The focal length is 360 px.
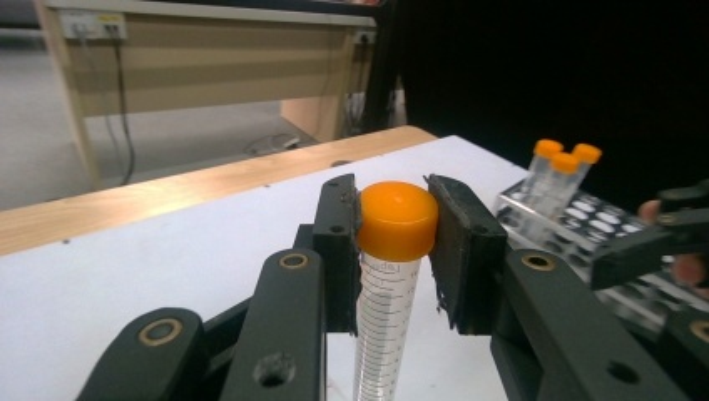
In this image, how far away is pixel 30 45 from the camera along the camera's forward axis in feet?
9.926

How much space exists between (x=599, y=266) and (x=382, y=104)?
1503 millimetres

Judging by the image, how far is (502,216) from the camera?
1.231 ft

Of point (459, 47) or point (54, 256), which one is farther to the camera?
point (459, 47)

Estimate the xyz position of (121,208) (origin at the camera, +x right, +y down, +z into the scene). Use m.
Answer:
(-0.256, 0.008, 0.395)

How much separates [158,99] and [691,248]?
1582 mm

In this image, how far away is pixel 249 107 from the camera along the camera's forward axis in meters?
2.491

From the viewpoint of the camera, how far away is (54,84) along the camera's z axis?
7.913 ft

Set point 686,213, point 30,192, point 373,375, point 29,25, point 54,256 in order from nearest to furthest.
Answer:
point 373,375, point 686,213, point 54,256, point 30,192, point 29,25

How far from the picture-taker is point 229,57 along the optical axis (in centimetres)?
147.5

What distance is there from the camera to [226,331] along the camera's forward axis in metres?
0.070

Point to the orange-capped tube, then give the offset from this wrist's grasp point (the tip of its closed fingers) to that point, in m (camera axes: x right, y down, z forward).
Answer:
(393, 251), offset (0.001, 0.011, -0.016)

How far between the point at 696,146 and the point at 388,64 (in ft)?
3.406

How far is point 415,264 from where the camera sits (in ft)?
0.333

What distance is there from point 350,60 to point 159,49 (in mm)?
858

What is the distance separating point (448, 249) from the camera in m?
0.088

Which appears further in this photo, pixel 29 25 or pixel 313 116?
pixel 29 25

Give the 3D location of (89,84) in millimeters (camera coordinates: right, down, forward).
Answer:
(-918, -403, 1247)
